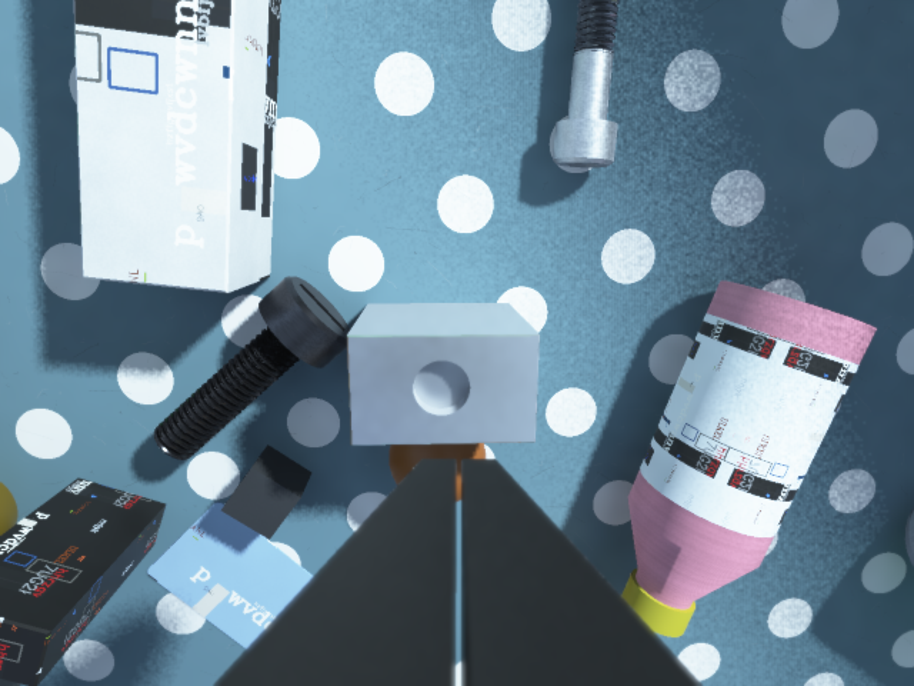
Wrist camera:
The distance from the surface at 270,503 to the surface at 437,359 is 11 centimetres.
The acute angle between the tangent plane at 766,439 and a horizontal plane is 14 deg.
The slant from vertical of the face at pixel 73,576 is 0 deg.
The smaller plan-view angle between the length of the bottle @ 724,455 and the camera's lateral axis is 72 deg.
